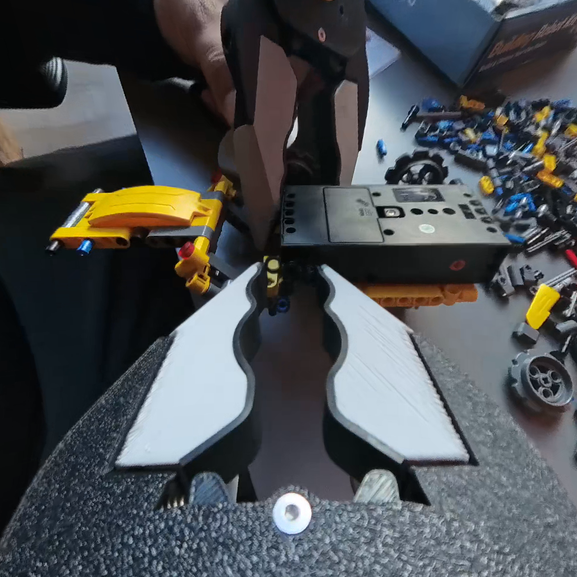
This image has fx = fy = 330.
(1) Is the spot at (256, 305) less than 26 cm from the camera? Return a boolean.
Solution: true
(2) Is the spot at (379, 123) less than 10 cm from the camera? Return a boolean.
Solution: false
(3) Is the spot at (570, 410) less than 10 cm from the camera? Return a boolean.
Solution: false
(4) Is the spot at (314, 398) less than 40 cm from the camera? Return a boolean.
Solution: true
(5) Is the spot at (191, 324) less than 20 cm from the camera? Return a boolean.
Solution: true
